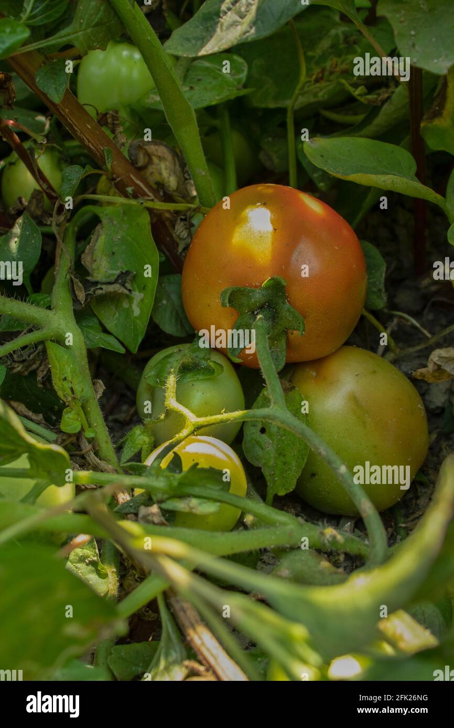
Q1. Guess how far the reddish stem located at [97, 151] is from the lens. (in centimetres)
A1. About 43.1 centimetres

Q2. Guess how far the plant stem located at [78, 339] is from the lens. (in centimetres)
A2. About 41.0 centimetres

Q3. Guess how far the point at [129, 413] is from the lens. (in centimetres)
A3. About 47.1 centimetres

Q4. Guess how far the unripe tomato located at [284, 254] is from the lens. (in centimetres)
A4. About 40.2 centimetres

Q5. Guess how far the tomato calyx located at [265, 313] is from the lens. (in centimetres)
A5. About 40.3 centimetres

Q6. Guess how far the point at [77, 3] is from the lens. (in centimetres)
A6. About 40.1 centimetres

